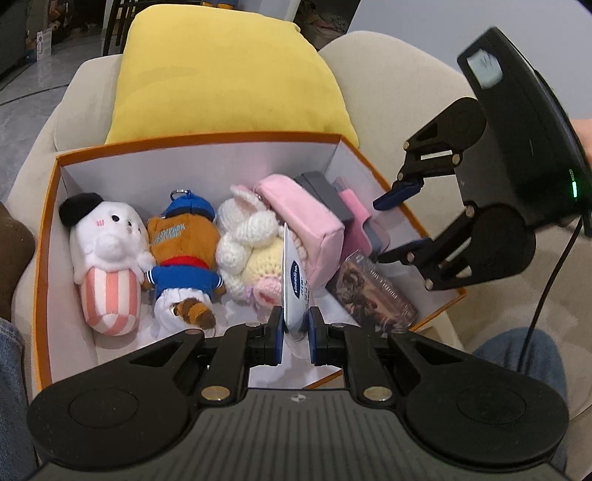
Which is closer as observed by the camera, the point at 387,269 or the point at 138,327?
the point at 138,327

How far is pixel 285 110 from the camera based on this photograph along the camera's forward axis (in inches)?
16.17

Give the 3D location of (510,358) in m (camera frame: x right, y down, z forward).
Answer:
(0.216, 0.113, 0.209)

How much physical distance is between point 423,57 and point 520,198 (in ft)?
1.61

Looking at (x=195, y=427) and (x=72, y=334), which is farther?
(x=72, y=334)

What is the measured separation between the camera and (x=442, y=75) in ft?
1.28

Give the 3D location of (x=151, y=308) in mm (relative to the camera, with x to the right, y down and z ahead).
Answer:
(-129, 53, 218)

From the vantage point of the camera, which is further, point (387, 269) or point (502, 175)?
point (387, 269)

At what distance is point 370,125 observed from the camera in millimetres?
484

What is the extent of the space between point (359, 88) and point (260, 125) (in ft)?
0.84

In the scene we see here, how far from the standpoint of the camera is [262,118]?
1.300ft

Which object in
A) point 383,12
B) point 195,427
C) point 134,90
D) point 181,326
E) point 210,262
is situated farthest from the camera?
point 383,12

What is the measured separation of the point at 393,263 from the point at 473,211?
113mm

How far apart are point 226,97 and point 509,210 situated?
0.39 m

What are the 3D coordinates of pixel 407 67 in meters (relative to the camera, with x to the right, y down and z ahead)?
(0.212, -0.350, 0.438)

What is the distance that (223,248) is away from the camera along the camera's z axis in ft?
0.72

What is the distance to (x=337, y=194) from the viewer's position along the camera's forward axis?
27.2 centimetres

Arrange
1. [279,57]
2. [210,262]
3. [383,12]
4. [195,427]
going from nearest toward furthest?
[195,427], [210,262], [279,57], [383,12]

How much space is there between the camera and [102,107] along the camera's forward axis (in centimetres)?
37.4

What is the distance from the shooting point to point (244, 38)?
1.272 ft

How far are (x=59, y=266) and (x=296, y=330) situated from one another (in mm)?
171

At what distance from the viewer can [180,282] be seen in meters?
0.20

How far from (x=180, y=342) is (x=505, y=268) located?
0.524 ft
